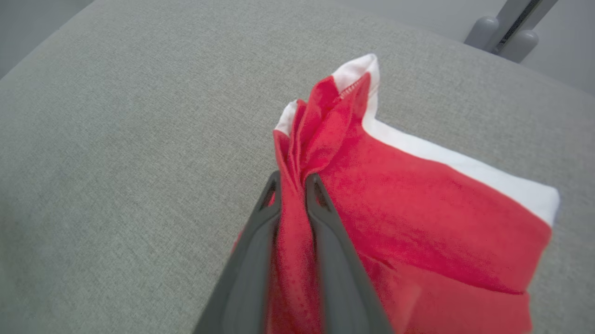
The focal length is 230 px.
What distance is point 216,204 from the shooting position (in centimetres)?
17.3

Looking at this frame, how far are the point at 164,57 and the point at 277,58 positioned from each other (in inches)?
5.09

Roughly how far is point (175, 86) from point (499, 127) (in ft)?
0.971

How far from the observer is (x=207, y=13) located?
28.4cm

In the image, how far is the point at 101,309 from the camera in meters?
0.159

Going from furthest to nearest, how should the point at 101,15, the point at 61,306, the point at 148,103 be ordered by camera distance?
the point at 101,15, the point at 148,103, the point at 61,306

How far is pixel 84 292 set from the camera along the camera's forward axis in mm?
165

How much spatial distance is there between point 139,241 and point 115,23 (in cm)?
30.6

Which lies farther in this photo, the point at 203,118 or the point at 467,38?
the point at 467,38

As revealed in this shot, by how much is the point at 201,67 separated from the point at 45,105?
19.1 cm

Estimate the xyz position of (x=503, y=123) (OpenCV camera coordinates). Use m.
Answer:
(0.172, -0.034, 0.183)

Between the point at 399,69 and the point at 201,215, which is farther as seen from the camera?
the point at 399,69

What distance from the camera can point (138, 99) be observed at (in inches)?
8.96

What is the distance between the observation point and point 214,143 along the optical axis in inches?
7.69

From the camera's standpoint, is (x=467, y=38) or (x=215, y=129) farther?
(x=467, y=38)

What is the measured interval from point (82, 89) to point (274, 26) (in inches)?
8.98

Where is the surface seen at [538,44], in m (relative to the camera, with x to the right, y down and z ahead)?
(0.437, -0.216, 0.383)

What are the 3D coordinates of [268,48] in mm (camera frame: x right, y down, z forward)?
(-29, -122, 240)

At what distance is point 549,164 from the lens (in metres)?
0.164

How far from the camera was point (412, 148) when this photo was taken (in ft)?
0.566

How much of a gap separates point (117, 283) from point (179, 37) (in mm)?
258

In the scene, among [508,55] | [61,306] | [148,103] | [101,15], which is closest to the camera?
[61,306]

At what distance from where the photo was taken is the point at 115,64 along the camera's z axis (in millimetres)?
257
